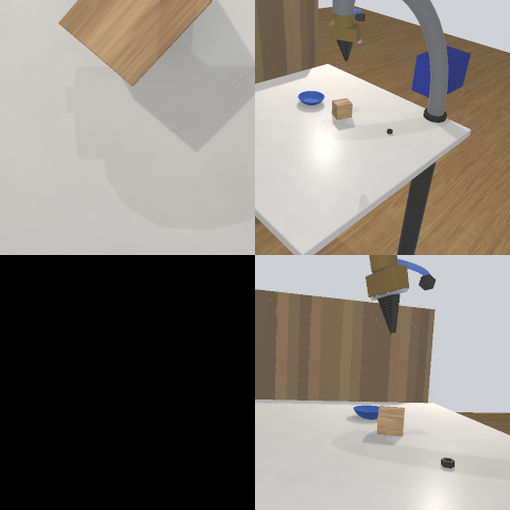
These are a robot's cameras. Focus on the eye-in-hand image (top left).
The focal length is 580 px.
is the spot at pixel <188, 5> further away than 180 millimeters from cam yep
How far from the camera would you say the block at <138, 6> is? roughly 280 millimeters
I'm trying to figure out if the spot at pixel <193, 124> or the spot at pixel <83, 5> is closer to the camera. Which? the spot at pixel <83, 5>
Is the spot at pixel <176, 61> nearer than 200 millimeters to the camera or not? nope
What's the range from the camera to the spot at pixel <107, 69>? roughly 353 millimeters
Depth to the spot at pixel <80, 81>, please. roughly 358 millimeters
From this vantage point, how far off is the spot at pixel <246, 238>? roughly 387 millimeters
